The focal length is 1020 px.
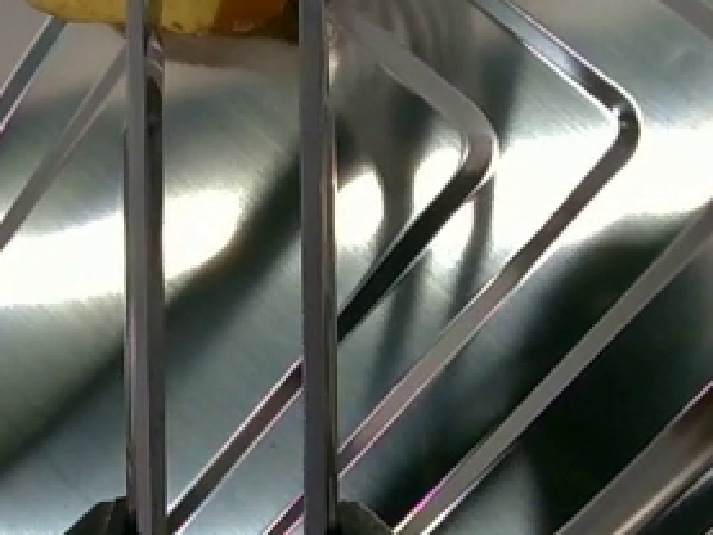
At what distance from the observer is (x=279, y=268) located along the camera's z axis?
0.24m

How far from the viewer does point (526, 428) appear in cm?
22.5

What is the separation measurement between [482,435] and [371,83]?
82mm

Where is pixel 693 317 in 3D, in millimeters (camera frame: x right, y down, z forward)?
(68, 11, 215)

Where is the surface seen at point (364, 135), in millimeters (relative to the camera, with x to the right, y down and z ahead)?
(1, -30, 234)

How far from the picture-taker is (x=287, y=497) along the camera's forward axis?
0.24 m

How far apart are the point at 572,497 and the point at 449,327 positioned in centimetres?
4.5

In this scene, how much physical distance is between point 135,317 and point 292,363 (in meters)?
0.04

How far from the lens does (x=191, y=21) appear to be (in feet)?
0.68

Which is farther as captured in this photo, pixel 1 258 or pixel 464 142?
pixel 1 258

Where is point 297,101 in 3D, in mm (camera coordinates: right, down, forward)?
(-14, -38, 238)

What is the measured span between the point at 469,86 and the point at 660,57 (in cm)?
3.8

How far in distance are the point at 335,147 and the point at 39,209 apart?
8.1 cm

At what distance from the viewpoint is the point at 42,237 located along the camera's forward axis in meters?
0.26

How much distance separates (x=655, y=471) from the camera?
0.708 ft

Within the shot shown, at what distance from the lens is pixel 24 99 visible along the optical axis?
258mm

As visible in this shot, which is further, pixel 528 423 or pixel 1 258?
pixel 1 258

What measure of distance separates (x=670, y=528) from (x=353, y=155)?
0.10 meters

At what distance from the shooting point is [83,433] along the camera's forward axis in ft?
0.84

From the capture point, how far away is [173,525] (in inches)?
9.80
